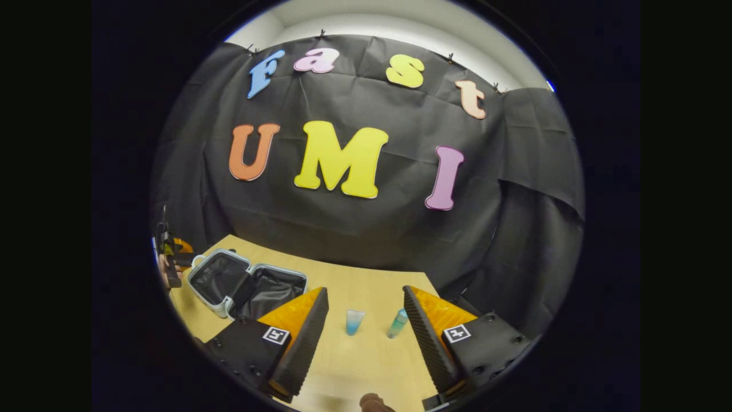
For this image, determine the depth of the surface at x=379, y=239. 77.7 cm
Please estimate how far the surface at x=302, y=264 lies from the surface at x=521, y=195. 118.8 cm
Could you work out the distance between the surface at x=379, y=239 and the surface at x=413, y=226? 16.3 cm
What's the camera depth reading for the surface at x=302, y=264? 73.7 cm
Give an estimate of the distance between the surface at x=333, y=222 and the surface at x=490, y=165. 86.3 cm
Which is farther away in this picture, the surface at x=490, y=165 or the surface at x=325, y=115? the surface at x=490, y=165
